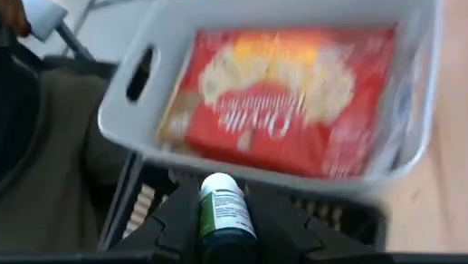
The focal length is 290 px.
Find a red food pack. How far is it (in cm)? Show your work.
Pixel: (272, 111)
Edge pixels: (185, 72), (377, 106)
Apparent size = sqrt((377 - 185)^2 + (106 - 72)^2) = 195 px
Actual size ≈ 14.7 cm
Distance = focal length * actual size / apparent size = 290 * 14.7 / 195 = 21.9 cm
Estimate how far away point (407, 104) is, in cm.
15.4
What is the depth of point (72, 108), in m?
0.638
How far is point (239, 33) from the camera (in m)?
0.236
